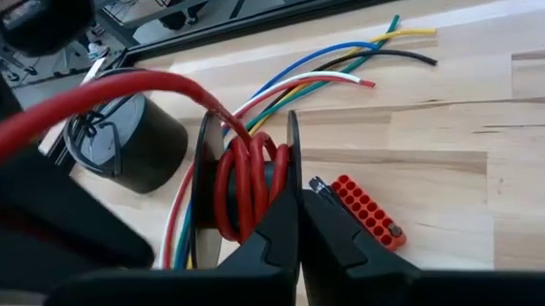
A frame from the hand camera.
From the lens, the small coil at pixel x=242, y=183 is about 0.114 m away.
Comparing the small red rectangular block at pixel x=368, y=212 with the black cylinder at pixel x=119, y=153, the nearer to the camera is the small red rectangular block.
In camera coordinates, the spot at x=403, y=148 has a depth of 0.253 m.
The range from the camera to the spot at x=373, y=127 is 0.275 m.
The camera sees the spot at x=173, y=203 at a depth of 0.347 m.
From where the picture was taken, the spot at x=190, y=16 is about 2.403 m away.
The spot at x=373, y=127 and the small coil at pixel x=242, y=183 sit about 0.192 m from each other.
